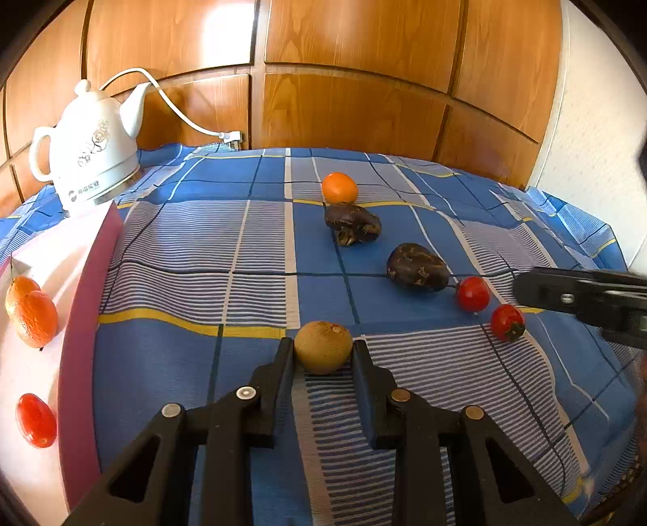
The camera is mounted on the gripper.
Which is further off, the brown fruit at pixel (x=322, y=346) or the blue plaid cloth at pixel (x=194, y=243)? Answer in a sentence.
The blue plaid cloth sits farther back.
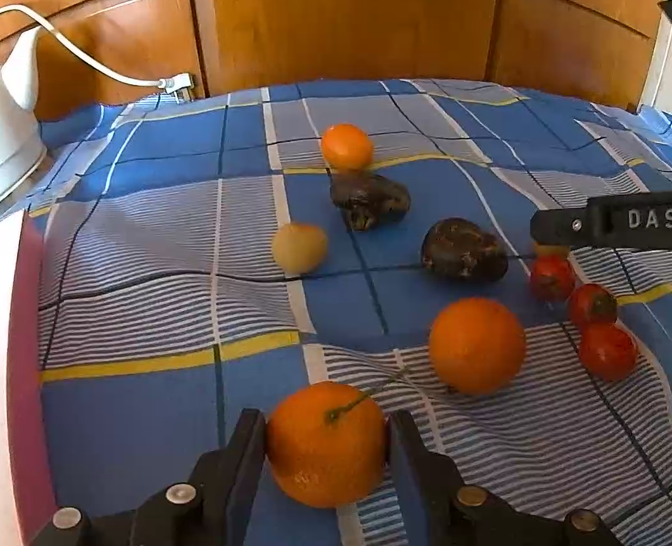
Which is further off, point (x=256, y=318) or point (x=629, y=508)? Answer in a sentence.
Point (x=256, y=318) sits farther back.
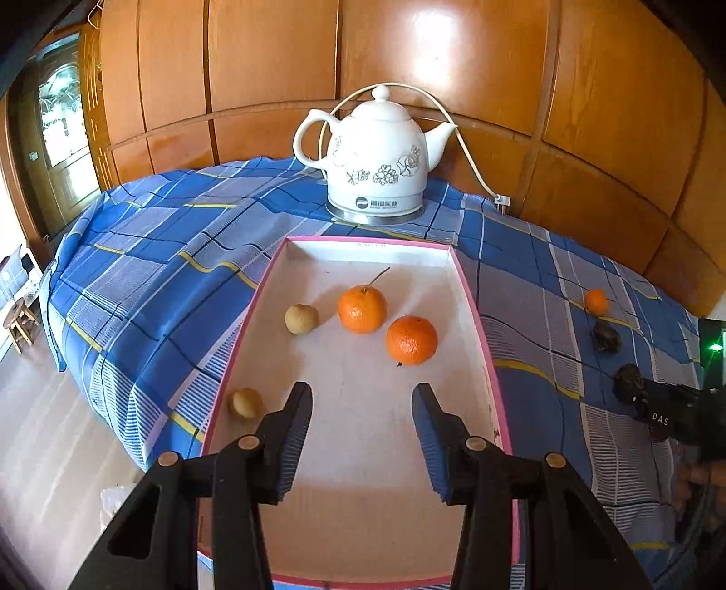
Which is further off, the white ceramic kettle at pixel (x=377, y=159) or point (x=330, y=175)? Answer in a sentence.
Point (x=330, y=175) sits farther back.
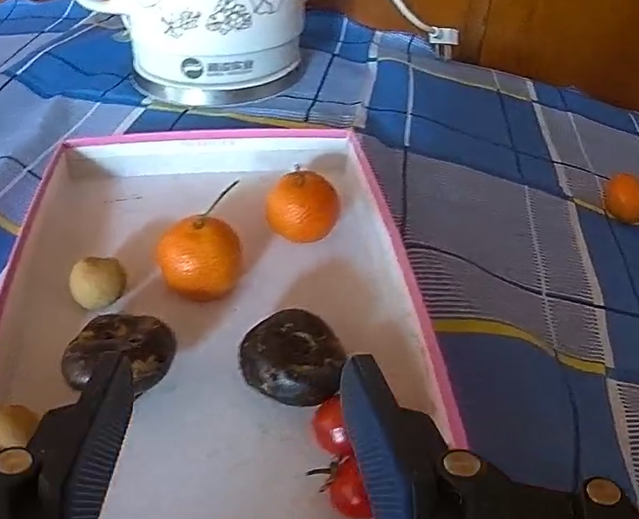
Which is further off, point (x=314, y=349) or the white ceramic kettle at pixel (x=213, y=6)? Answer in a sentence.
The white ceramic kettle at pixel (x=213, y=6) sits farther back.
